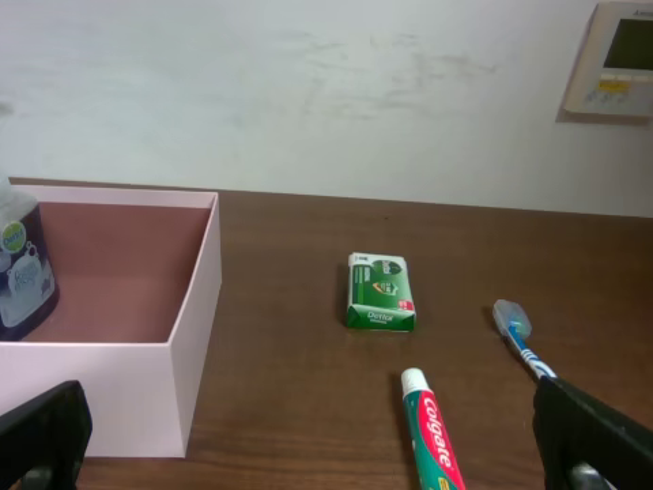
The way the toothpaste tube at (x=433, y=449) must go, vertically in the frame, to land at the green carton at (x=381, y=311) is up.
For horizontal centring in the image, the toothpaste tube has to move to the left.
